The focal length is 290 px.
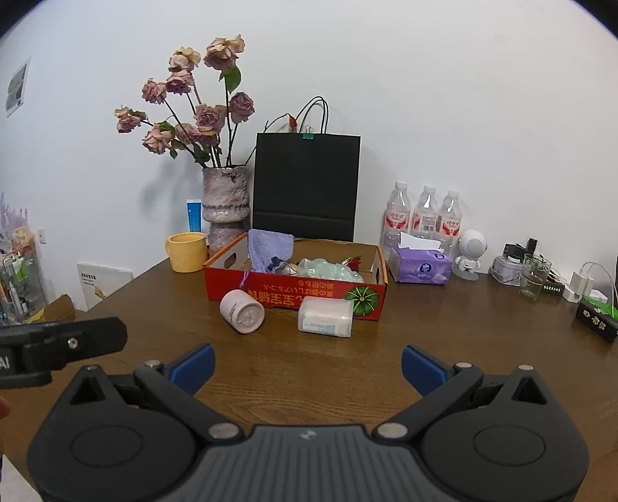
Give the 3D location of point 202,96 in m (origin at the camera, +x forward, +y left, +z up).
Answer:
(0.698, 0.323, 0.550)

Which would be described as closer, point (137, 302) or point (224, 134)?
point (137, 302)

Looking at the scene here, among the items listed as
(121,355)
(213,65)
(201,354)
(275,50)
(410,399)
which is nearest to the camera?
(201,354)

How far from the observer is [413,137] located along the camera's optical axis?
25.75 inches

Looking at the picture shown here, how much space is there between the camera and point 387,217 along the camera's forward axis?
2.325ft

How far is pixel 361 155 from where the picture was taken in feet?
2.305

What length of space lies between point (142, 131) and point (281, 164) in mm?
574

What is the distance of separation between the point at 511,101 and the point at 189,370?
922 millimetres

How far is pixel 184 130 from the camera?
61.1 cm

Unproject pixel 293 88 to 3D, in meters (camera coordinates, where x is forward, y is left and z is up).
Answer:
(0.657, 0.042, 0.517)

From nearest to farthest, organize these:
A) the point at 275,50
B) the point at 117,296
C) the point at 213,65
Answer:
the point at 213,65 → the point at 117,296 → the point at 275,50

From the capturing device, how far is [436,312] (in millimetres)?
527

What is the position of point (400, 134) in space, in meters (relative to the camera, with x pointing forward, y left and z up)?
(0.659, -0.239, 0.378)

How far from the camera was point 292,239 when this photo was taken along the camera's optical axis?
0.607 m

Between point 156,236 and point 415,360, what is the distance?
101.4cm

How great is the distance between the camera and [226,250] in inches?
23.25

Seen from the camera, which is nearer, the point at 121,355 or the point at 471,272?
the point at 121,355

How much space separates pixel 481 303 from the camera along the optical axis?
1.854 ft

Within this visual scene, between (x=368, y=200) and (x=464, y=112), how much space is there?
381 mm

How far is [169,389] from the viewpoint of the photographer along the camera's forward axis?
0.072m

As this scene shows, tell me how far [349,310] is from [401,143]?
0.496 m

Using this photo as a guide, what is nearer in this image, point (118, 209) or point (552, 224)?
point (552, 224)

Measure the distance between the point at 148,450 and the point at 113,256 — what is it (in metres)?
1.244
